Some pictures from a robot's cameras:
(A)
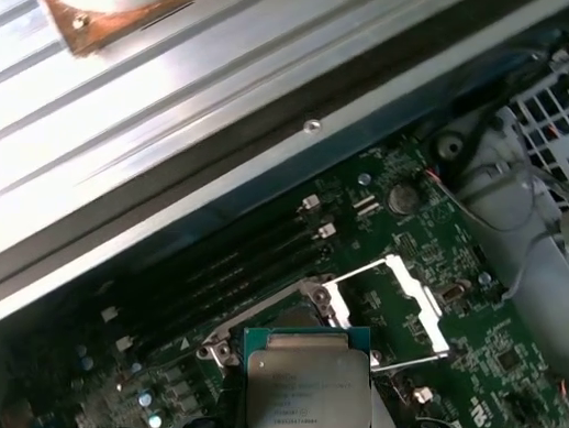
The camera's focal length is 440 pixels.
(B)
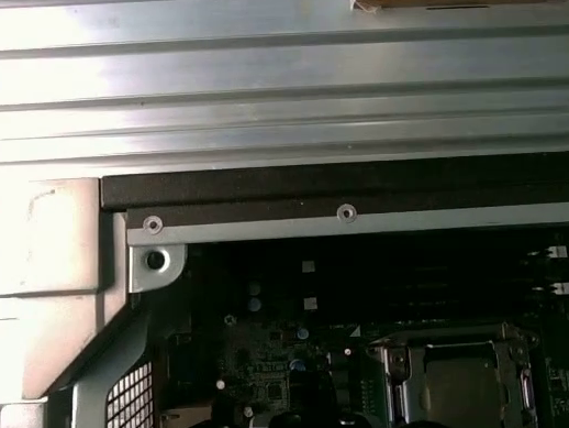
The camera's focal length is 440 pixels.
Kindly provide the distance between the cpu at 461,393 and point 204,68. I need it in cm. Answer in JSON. {"answer_cm": 26.1}
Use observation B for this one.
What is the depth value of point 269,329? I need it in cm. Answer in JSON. {"answer_cm": 25.2}
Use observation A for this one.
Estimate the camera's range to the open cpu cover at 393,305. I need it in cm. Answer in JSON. {"answer_cm": 28.0}
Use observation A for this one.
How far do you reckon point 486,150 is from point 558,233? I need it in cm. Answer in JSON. {"answer_cm": 7.6}
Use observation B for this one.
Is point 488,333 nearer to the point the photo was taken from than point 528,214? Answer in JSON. {"answer": false}
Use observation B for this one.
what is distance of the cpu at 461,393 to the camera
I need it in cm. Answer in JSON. {"answer_cm": 24.1}
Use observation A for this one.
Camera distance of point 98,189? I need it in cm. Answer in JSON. {"answer_cm": 31.3}
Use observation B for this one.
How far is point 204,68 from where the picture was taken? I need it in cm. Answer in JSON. {"answer_cm": 30.1}
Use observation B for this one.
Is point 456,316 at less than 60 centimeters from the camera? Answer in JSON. {"answer": true}
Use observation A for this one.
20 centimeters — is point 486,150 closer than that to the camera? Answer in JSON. {"answer": false}
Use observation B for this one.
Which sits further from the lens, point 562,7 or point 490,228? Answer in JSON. {"answer": "point 562,7"}
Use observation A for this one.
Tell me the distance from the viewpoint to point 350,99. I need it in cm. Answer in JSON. {"answer_cm": 13.9}
